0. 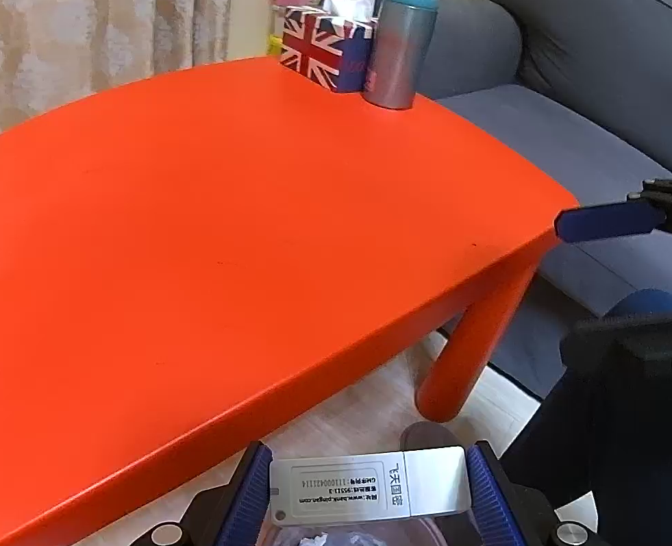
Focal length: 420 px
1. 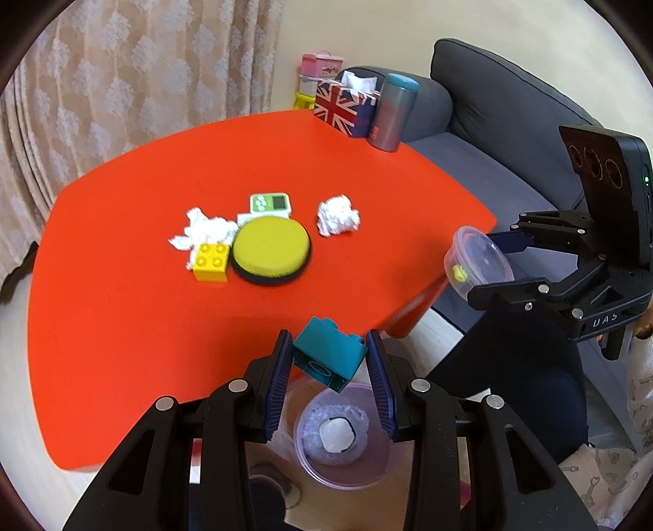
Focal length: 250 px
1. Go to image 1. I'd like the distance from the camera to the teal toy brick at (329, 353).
Around 110 mm.
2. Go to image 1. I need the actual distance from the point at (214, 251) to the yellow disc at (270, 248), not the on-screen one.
Around 55 mm.
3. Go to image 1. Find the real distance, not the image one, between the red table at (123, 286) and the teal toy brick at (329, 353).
Around 229 mm.
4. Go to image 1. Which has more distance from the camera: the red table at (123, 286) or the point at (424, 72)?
The point at (424, 72).
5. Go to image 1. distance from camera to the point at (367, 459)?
Around 464 mm.
